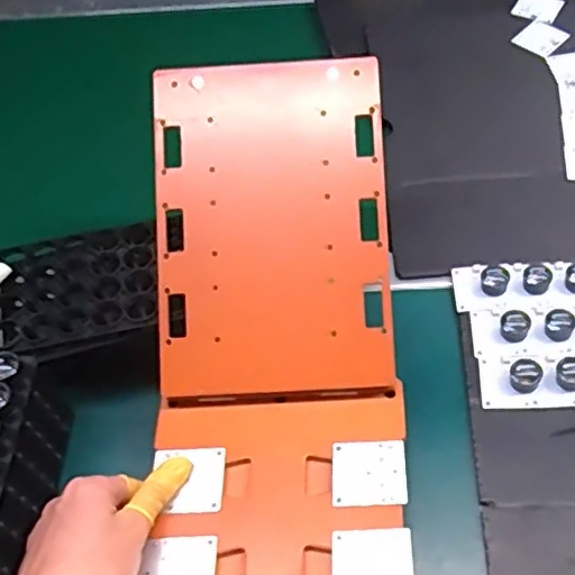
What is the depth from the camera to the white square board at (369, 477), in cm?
43.9
